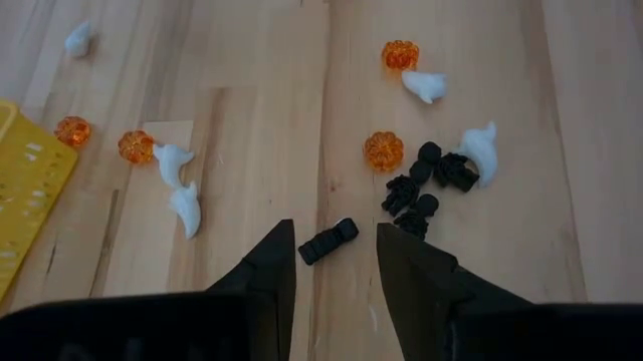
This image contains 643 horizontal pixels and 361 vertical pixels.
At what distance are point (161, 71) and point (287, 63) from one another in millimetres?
101

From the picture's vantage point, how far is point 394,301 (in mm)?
92

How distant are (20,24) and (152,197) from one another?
234mm

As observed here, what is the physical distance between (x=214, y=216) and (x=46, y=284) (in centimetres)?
12.4

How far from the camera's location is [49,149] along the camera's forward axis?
21.4 centimetres

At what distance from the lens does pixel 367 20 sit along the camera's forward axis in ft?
0.74

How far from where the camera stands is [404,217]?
0.578ft

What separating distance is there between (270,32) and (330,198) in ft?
0.44

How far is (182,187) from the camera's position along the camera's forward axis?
214 millimetres

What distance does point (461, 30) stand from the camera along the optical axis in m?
0.21

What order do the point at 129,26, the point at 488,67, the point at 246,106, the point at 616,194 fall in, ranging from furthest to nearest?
the point at 129,26 > the point at 246,106 > the point at 488,67 > the point at 616,194

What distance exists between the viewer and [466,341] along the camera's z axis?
60mm

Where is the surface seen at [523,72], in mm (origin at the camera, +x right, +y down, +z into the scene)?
(121, -67, 194)

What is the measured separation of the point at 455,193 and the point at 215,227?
14.5cm

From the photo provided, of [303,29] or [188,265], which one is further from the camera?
[303,29]

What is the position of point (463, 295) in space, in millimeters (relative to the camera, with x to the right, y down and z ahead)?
(27, 22, 63)

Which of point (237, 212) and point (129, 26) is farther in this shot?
point (129, 26)

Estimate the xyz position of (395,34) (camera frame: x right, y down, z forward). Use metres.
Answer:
(0.048, -0.101, 0.218)

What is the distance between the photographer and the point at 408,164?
191mm

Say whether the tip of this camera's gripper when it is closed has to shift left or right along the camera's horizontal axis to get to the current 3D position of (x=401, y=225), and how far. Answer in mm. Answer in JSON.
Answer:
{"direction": "right", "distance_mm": 32}

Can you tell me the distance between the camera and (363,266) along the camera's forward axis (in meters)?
0.18

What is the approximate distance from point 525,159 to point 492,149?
22mm

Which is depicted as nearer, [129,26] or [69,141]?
[69,141]

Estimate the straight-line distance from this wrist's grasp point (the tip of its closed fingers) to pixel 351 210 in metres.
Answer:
0.08

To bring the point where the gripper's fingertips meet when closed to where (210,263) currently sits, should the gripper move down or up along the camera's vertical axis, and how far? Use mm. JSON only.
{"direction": "down", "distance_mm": 30}

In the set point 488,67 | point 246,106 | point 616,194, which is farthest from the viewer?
point 246,106

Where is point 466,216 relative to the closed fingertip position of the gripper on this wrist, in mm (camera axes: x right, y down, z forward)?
(68, -1, 68)
